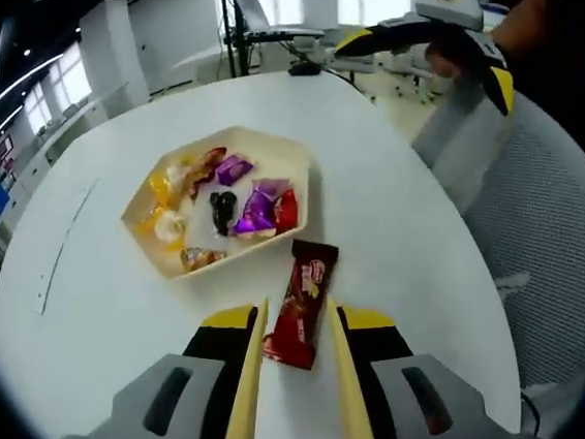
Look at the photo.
Estimate the distance that separates the tray at (295, 156) and the red snack bar at (302, 304). Roughly is fine.
Answer:
16 centimetres
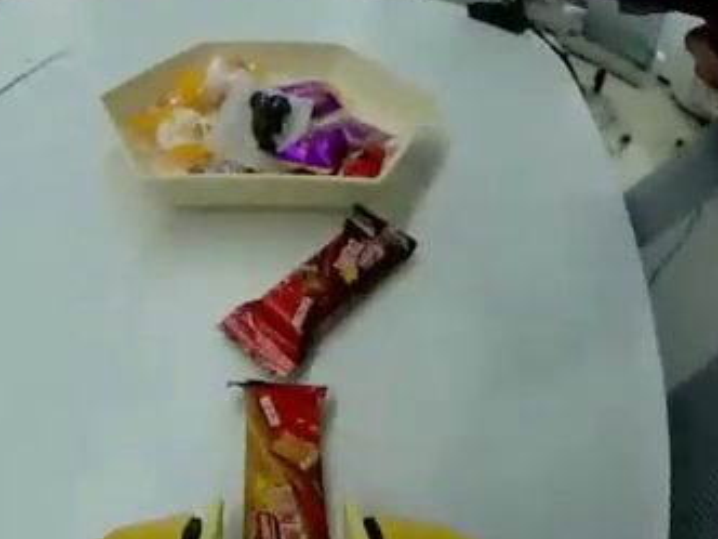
Estimate the distance that separates the spot at pixel (171, 208) and the orange snack packet at (286, 501). Roughly is fine.
Answer:
17 centimetres
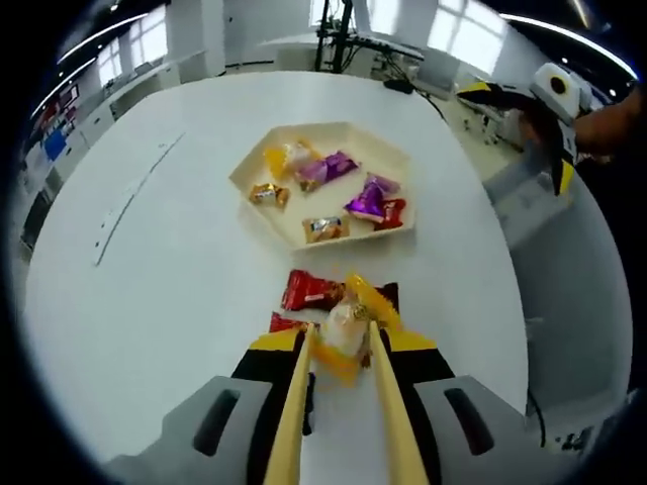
Estimate the distance that separates the yellow wrapper at (349, 328) and the cream six-sided tray at (253, 192). Roughly is fine.
Answer:
17 centimetres
